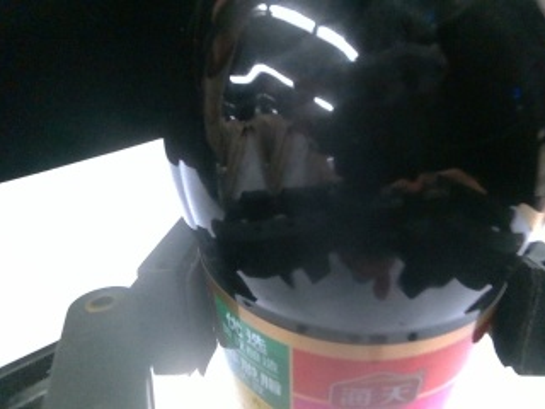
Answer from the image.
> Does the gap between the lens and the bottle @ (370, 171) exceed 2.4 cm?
Yes.
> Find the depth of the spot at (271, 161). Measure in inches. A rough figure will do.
Depth: 2 in.
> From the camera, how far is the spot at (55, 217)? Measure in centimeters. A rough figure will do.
The spot at (55, 217) sits about 34 cm away.
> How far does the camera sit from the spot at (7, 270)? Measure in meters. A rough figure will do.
0.28 m from the camera.
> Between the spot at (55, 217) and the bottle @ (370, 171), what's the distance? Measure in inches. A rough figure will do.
That's roughly 14 in.
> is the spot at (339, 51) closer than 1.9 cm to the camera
No.
